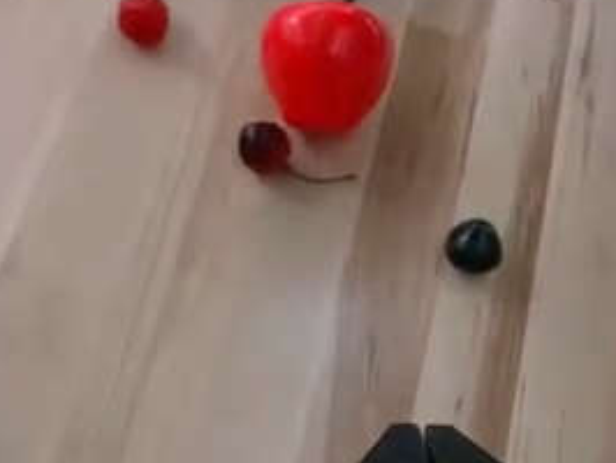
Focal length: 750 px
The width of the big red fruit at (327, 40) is 54 millimeters.
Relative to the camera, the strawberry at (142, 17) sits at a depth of 329 millimeters.
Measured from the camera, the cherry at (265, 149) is 323 millimeters away.
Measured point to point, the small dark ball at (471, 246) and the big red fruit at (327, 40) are 106 millimeters apart.
